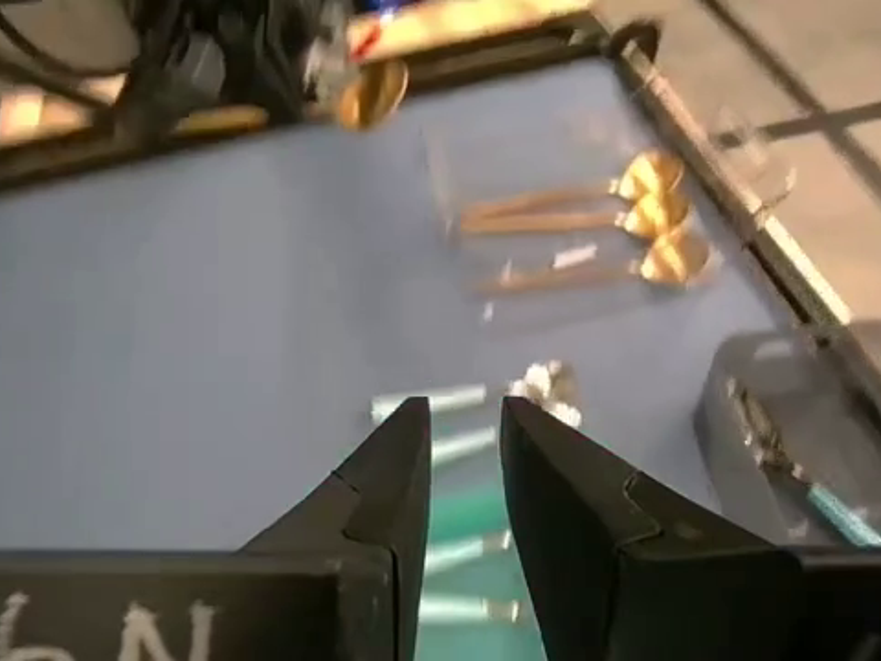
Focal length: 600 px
Query: What's the planar correction from the current tool axis to the teal handle near 850,524?
A: 0.263 m to the right / 0.195 m up B: 0.263 m to the left / 0.195 m up C: 0.263 m to the right / 0.195 m down D: 0.263 m to the left / 0.195 m down
Result: C
Query: Along the viewing direction, how far away is the teal handle near 850,524?
A: 0.587 m B: 0.376 m C: 0.241 m
Result: B
